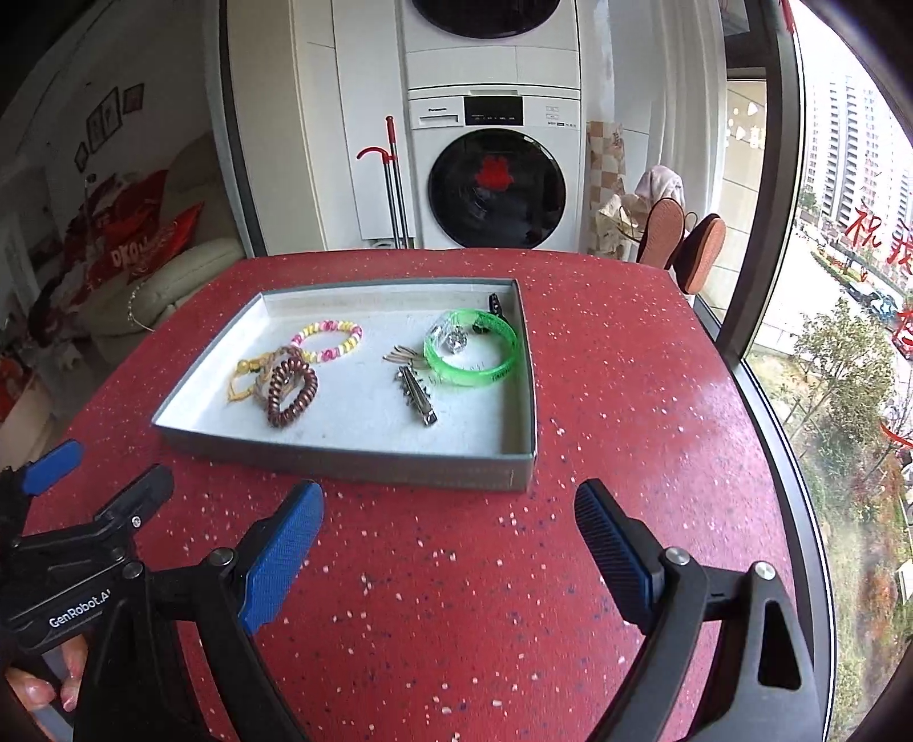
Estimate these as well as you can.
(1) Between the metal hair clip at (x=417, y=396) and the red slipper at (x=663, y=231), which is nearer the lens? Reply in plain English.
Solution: That's the metal hair clip.
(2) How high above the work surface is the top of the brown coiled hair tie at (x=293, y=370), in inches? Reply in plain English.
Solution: It reaches 0.9 inches.
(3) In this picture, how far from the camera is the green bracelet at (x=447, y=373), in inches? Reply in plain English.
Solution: I'd estimate 10.1 inches.
